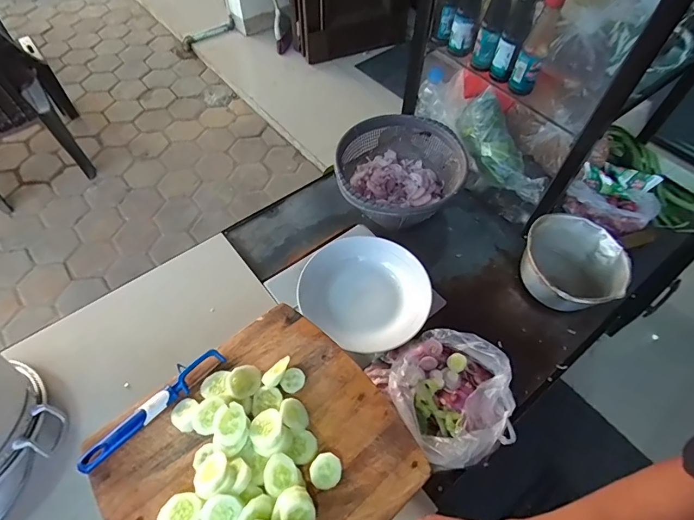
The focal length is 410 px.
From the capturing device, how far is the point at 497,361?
595mm

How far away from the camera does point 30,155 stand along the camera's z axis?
7.456 feet

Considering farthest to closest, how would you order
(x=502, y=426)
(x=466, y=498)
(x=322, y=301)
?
(x=466, y=498) → (x=322, y=301) → (x=502, y=426)

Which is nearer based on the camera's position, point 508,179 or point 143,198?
point 508,179

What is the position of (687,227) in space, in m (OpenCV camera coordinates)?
(0.669, -0.064, 0.814)

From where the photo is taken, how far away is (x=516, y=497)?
1.340 meters

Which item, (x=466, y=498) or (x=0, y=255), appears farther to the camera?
(x=0, y=255)

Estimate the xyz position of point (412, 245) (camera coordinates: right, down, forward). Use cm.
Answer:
(12.7, -2.9, 79.9)

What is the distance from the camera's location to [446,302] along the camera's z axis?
28.96 inches

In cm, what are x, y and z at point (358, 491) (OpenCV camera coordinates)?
(1.2, 24.7, 44.2)

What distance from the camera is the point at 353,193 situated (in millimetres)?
735

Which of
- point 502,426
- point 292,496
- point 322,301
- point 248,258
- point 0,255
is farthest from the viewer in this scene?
point 0,255

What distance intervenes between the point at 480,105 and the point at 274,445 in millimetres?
706

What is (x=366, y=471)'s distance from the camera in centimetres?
45.1

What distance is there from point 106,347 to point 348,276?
41.4 centimetres

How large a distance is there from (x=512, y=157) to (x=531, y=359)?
376mm

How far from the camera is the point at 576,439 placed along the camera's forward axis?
1.340 metres

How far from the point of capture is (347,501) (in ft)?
1.436

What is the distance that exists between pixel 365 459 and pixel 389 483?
3.5cm

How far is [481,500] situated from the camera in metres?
1.347

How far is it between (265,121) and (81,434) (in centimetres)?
209.1

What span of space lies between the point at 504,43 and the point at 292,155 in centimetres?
170.7
